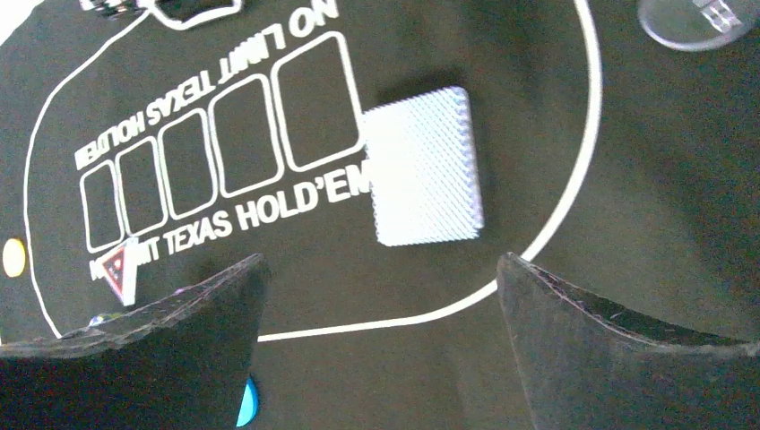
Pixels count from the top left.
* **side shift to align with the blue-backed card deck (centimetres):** 2.5 right
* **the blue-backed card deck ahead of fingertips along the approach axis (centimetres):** 9.7
